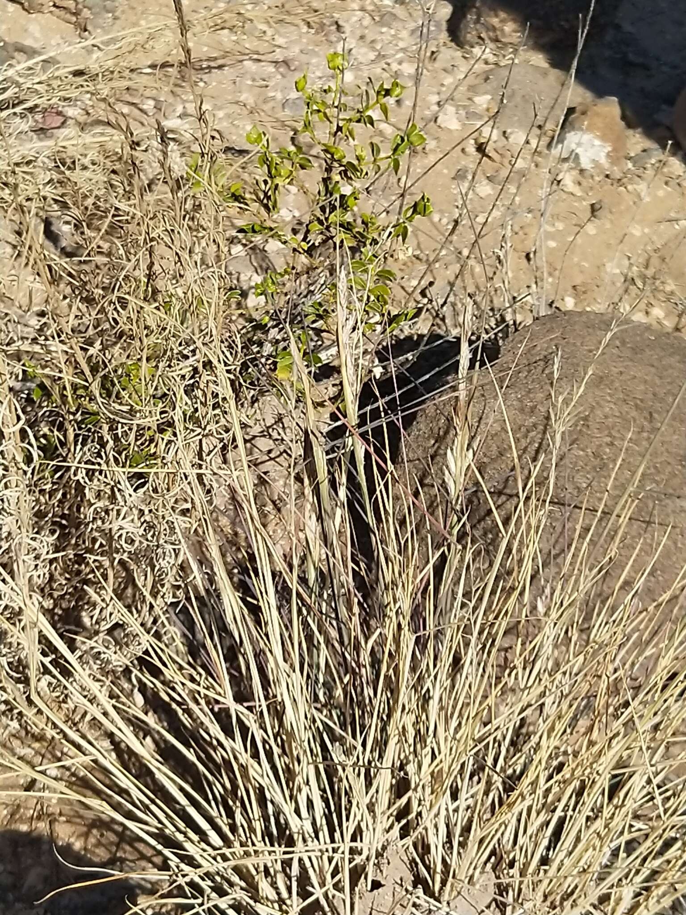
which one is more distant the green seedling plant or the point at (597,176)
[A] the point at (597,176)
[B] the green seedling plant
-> A
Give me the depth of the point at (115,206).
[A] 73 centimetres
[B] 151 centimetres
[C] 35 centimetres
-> A
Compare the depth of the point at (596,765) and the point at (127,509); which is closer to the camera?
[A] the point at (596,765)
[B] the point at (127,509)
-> A
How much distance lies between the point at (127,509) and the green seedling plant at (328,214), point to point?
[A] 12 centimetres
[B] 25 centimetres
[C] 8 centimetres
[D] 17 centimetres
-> B
